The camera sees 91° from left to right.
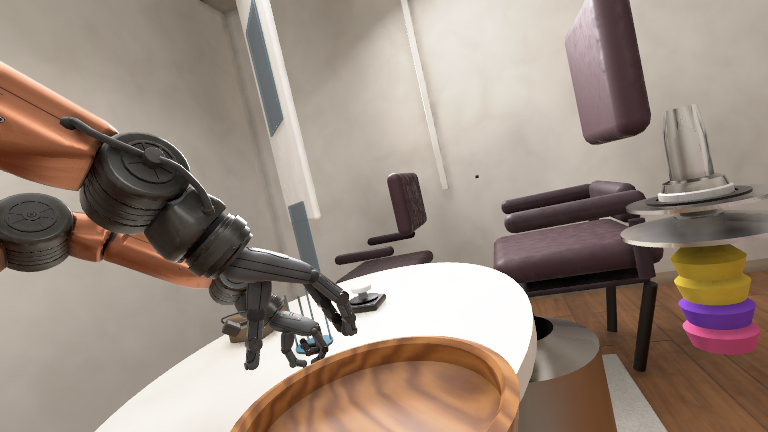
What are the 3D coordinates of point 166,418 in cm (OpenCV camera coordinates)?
(-44.3, 41.2, 76.9)

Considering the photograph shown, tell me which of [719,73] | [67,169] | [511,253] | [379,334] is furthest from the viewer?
[719,73]

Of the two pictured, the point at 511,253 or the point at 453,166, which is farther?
the point at 453,166

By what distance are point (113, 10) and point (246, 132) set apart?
1.260 meters

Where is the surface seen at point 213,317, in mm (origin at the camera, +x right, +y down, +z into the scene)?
(-1182, 704, 2620)

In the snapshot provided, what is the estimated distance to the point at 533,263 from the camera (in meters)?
1.692

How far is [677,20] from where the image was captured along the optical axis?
99.19 inches

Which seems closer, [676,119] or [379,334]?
[676,119]

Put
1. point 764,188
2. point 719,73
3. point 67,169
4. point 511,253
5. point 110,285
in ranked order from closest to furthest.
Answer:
point 67,169, point 764,188, point 511,253, point 110,285, point 719,73

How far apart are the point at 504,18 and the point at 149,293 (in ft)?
9.937

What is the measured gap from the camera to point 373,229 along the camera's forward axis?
10.791ft

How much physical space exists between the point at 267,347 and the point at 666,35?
3.112 m

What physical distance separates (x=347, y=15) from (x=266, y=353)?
115.62 inches

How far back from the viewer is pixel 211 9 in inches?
129.59

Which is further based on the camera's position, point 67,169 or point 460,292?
point 460,292

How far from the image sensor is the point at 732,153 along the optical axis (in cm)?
251.9

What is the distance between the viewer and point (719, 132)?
2526mm

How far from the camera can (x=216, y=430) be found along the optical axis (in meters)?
0.677

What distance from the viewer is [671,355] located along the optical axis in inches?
71.86

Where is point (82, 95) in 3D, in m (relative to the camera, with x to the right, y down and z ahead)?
(-1.648, -0.659, 2.067)

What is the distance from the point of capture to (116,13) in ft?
7.794

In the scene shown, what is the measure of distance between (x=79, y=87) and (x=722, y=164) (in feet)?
13.060

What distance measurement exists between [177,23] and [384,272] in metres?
2.589
